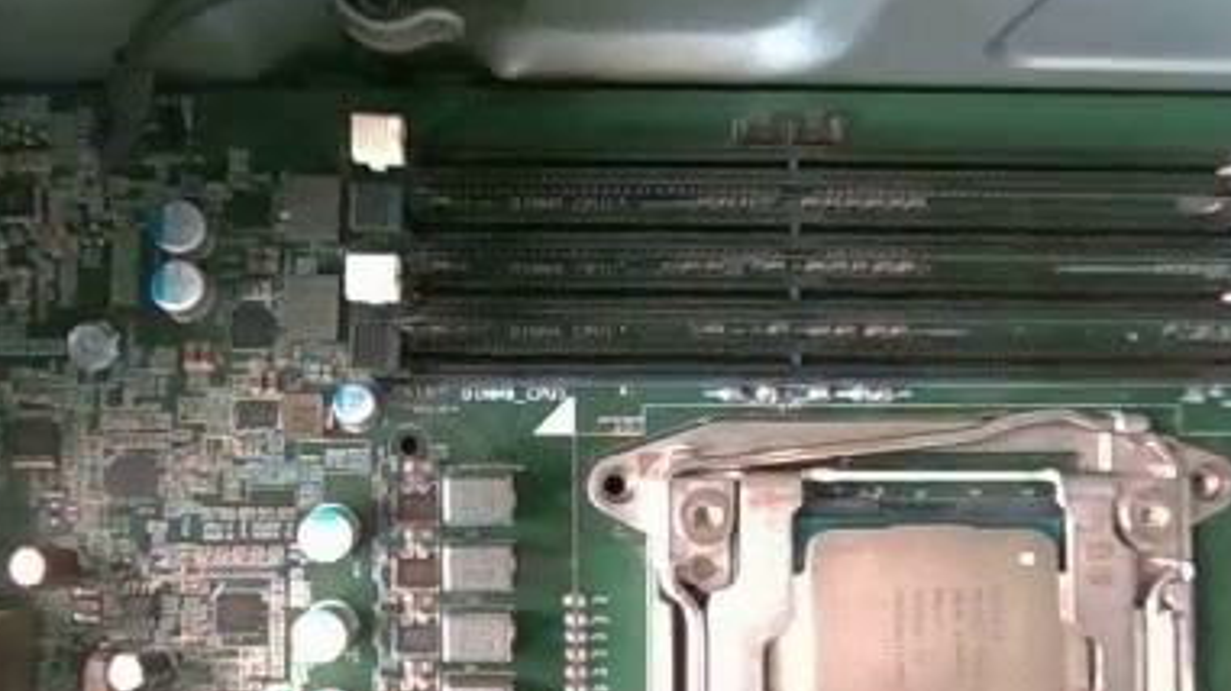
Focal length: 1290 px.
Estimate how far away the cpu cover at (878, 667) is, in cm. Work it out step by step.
True span ~ 8.4 cm
Edge pixels: (651, 670), (1194, 663)
Span in pixels = sqrt((1194 - 651)**2 + (670 - 663)**2) = 543 px
Depth = focal length * true span / span in pixels = 1290 * 8.4 / 543 = 20.0 cm
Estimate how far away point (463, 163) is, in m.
0.20
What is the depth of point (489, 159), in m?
0.20
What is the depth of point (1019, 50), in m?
0.19
